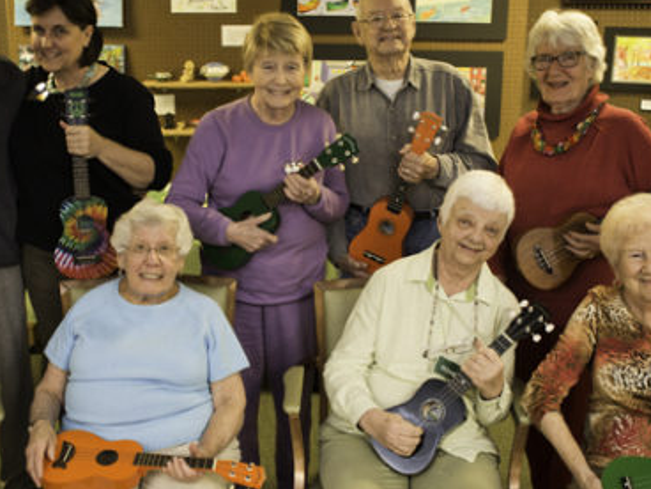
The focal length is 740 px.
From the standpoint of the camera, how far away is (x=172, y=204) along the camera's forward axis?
7.34 feet

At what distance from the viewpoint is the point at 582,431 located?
219cm

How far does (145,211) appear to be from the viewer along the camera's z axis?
6.47 feet

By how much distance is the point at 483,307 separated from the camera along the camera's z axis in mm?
2040

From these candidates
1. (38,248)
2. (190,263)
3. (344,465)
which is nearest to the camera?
(344,465)

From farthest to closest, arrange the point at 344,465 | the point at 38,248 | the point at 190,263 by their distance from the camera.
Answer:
the point at 190,263
the point at 38,248
the point at 344,465

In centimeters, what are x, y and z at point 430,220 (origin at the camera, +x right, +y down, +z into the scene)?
(37, -8, 266)

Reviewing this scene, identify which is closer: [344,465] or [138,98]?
[344,465]

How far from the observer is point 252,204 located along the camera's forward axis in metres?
2.36

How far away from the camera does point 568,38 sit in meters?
2.27

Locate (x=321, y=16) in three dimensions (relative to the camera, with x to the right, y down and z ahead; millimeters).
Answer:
(-30, -1360, 4457)

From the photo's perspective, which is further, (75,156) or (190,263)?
(190,263)

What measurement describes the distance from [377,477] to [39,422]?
899 mm

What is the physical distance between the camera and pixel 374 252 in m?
2.60

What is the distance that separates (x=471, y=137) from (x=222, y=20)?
2.35m

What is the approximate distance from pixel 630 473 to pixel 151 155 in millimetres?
1635

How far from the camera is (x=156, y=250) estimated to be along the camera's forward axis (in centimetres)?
196

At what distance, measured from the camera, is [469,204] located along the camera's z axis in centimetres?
197

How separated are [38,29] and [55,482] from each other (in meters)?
1.32

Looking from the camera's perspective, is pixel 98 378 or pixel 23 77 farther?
pixel 23 77

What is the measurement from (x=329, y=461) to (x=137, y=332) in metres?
0.62

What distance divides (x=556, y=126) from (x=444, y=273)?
67 centimetres

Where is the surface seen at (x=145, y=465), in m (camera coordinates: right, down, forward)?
(-0.46, 0.56, 1.84)
